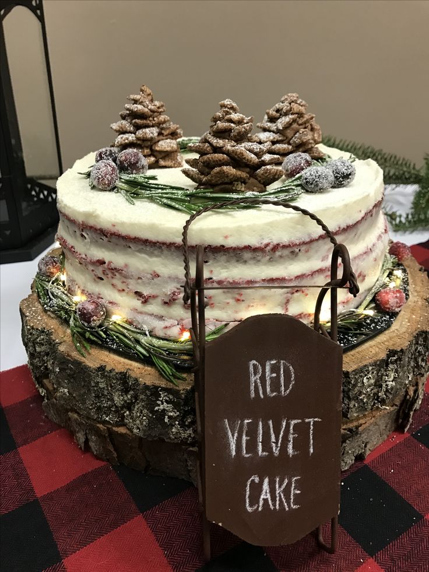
Input: width check, the metal sled decoration located at (270, 411) vs 40mm: is it wider
Output: Yes.
Input: depth of the metal sled decoration located at (270, 411)
Give it in millimetres. Leave out the unit.
Output: 445
Input: How long is the metal sled decoration located at (270, 411) at its longest point in millimetres? Leave out the unit.
Output: 196
